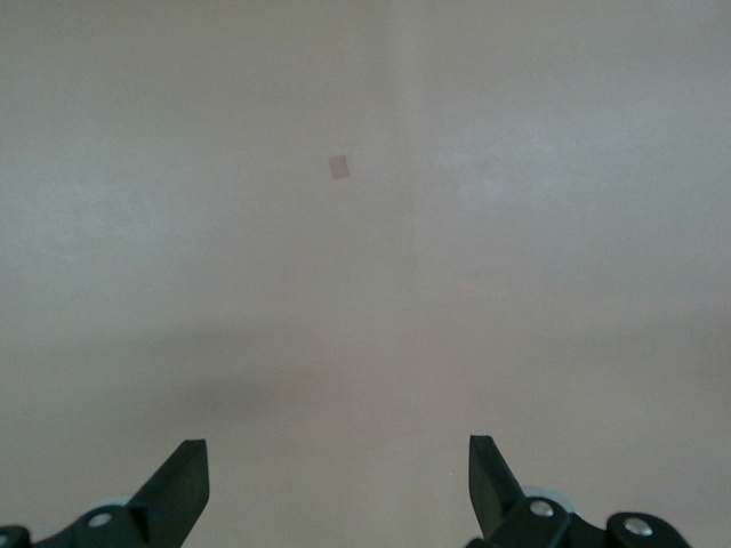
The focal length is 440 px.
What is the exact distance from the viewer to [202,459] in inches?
5.78

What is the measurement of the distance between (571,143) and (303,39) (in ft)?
1.276

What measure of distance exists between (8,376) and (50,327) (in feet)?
0.312

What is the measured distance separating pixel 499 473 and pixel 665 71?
27.01 inches

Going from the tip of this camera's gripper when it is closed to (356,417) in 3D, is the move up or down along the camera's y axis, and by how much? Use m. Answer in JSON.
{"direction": "down", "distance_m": 0.138}

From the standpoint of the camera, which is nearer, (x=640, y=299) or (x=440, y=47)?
(x=440, y=47)

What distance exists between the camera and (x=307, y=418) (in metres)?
0.638

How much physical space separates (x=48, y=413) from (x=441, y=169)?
657 mm

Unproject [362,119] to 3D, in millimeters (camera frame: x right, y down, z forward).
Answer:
(-9, -216, 597)

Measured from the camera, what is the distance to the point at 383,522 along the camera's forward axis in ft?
2.154

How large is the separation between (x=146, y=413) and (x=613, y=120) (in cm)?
77.5

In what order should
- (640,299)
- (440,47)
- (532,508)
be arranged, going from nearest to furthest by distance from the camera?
1. (532,508)
2. (440,47)
3. (640,299)

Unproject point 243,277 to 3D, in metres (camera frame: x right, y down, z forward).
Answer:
(-0.174, -0.001, 0.617)

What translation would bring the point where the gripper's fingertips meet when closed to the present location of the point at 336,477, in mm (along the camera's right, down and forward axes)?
(-38, 230, 484)

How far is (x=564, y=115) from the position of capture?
23.61 inches

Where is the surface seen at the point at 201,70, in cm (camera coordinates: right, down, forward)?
(-22.3, -27.9, 58.6)

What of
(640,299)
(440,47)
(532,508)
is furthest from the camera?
(640,299)

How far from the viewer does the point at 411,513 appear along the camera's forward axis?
0.656m

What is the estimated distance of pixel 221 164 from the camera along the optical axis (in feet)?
1.969

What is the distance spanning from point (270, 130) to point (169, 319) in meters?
0.297

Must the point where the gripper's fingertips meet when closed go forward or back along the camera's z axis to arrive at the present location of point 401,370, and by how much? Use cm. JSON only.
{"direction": "forward", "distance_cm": 46.9}

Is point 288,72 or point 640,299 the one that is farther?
point 640,299

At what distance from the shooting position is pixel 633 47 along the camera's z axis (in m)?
0.591

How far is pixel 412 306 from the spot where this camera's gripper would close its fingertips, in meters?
0.466

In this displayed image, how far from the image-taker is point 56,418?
631 millimetres

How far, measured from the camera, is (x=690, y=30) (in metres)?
0.590

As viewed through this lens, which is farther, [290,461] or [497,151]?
[290,461]
